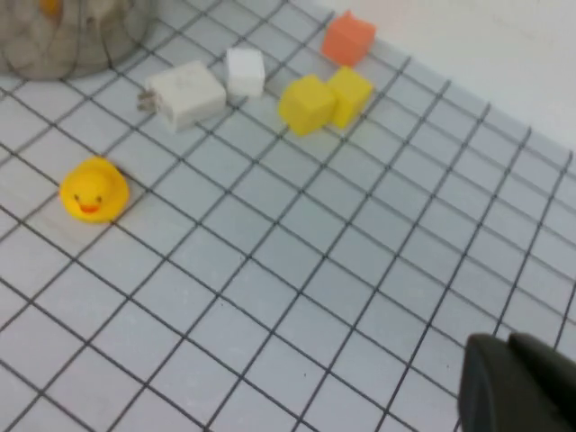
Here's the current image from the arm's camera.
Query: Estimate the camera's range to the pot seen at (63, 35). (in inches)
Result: 16.4 inches.
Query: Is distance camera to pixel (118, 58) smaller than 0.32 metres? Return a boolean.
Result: False
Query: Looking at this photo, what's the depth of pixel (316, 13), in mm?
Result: 589 millimetres.
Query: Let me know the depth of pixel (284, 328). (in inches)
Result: 15.7 inches.
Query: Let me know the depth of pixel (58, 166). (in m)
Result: 0.424 metres.
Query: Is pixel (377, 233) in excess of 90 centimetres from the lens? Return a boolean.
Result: False
